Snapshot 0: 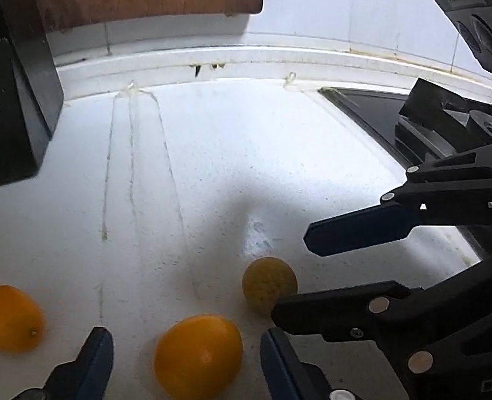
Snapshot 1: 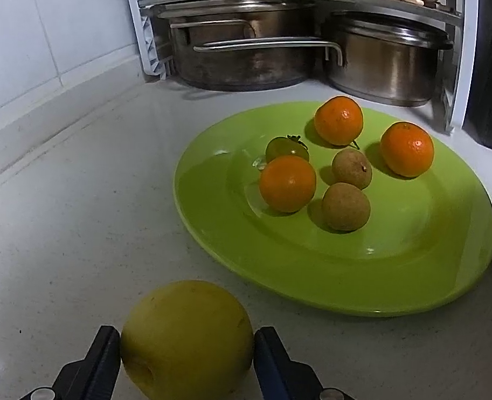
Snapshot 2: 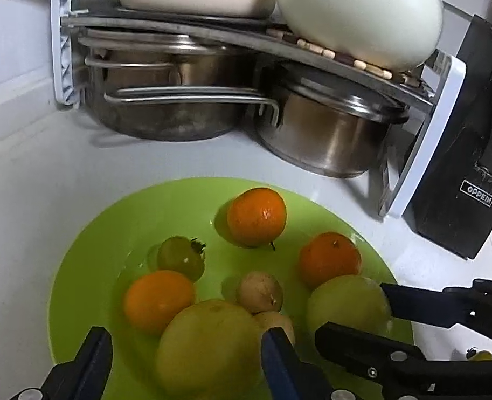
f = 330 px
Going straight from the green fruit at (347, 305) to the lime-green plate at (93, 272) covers 14.0 cm.
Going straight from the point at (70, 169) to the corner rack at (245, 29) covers 20.4 cm.
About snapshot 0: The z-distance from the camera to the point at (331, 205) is 22.6 cm.
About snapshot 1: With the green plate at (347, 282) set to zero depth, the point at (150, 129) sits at 16.9 cm.
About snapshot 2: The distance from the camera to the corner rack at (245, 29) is 27.5 cm.
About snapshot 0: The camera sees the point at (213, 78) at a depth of 40.9 cm.
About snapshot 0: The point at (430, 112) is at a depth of 30.6 cm.
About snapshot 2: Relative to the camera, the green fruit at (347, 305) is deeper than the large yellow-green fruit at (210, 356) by 4.1 cm.
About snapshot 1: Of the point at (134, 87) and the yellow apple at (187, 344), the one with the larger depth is the point at (134, 87).
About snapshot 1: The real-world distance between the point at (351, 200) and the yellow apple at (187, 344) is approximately 12.1 cm.
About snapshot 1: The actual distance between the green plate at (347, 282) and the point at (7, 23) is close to 38.9 cm.
